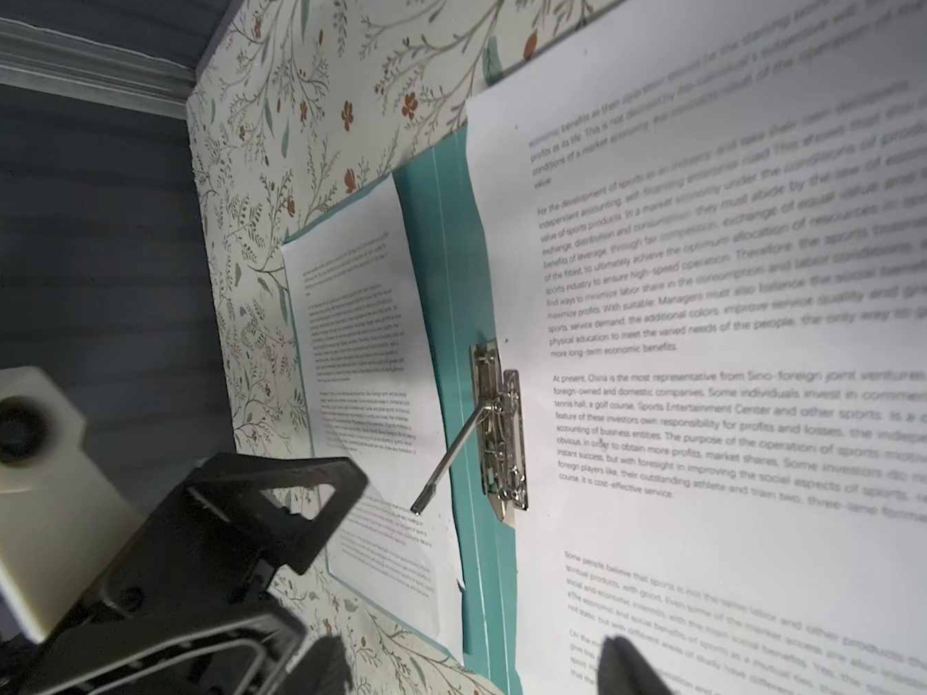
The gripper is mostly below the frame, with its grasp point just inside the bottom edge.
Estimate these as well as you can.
left or right from the fingertips to the metal clip at 494,419 ... right
the titled sheet at 374,410 left/right from fingers (centimeters; use signs: + is right) ... -7.1
the metal clip at 494,419 forward distance from tips along the gripper's pointing direction (centimeters) ... 16.1
